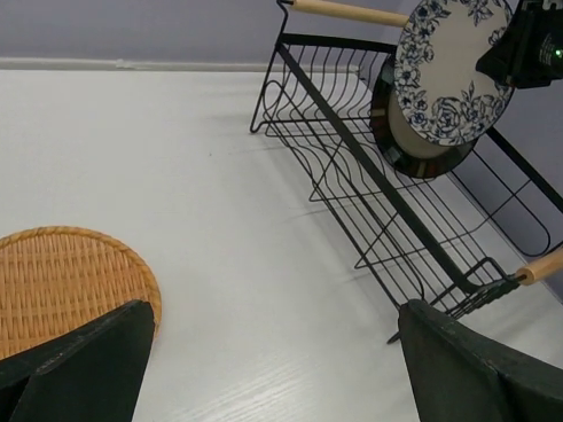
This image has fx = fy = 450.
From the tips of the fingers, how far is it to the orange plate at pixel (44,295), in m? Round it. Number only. 0.35
